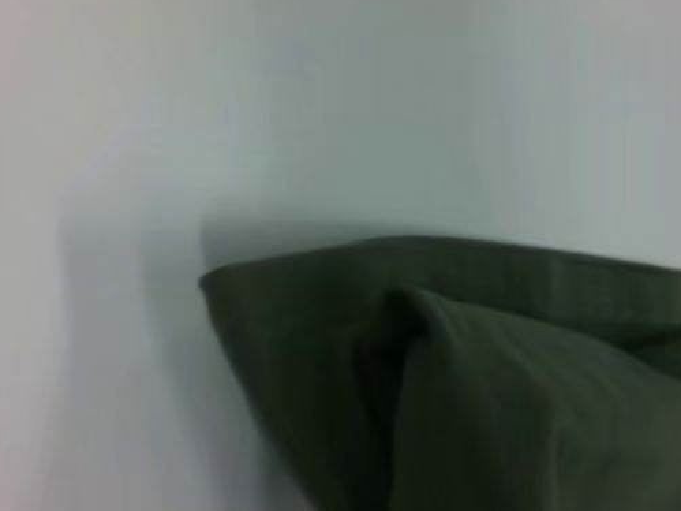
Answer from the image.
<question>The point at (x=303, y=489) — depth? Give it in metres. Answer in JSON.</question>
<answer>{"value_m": 0.217}</answer>
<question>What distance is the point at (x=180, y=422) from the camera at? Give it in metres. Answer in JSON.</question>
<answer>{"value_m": 0.198}</answer>
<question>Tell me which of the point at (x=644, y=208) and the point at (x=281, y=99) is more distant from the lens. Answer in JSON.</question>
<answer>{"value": "point at (x=644, y=208)"}</answer>
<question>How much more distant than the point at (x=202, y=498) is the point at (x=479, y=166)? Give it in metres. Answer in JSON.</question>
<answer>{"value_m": 0.069}</answer>
